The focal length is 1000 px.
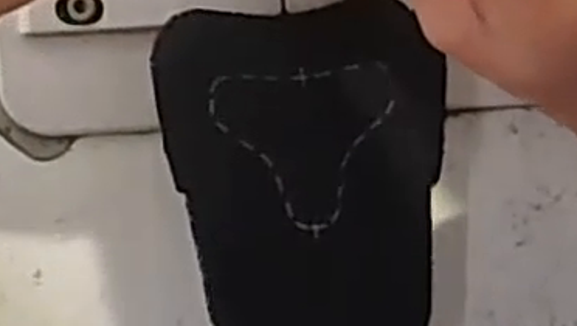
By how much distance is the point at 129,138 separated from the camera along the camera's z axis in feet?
1.322

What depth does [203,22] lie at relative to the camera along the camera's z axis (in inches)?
15.11

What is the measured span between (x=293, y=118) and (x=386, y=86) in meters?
0.038

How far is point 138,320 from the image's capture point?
1.295 ft

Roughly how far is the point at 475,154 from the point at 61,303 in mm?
174

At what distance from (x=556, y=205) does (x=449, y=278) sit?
0.177 feet

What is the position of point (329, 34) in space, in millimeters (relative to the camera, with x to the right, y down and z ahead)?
(16, -48, 380)

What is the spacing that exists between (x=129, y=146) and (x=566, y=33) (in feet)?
0.736

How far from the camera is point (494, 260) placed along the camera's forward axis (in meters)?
0.400

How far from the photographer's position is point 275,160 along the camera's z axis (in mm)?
382

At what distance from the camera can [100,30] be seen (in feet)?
1.307

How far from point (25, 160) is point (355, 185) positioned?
0.130m

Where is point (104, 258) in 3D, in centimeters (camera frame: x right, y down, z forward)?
(-7.1, 3.7, 39.8)

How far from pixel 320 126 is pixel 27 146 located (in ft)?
0.380

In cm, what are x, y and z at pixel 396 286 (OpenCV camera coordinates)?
(4.2, 4.8, 38.5)

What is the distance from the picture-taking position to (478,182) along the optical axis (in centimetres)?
40.4

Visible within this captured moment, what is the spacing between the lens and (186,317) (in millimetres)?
394

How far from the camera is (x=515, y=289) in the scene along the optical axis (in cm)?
39.8
